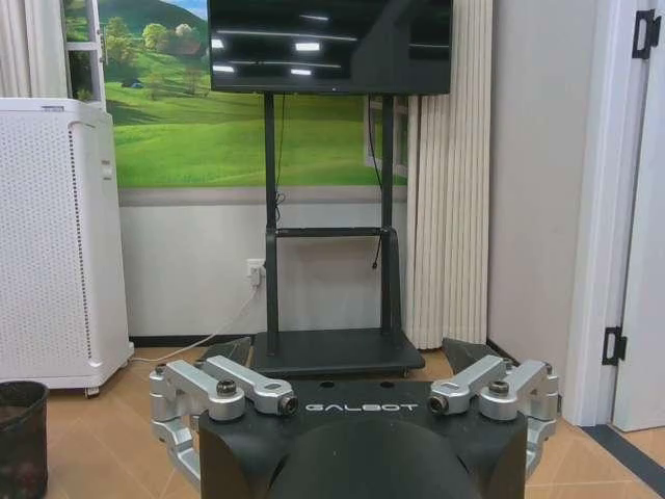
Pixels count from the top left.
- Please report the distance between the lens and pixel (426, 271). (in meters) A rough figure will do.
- 1.9 metres
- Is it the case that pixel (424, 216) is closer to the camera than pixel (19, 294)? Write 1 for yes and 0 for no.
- 0
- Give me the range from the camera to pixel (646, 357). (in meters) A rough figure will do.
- 1.3 metres
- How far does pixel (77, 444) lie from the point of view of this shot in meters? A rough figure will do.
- 1.2 metres
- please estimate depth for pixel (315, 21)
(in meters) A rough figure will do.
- 1.6 metres
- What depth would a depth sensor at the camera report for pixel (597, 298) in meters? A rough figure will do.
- 1.3 metres
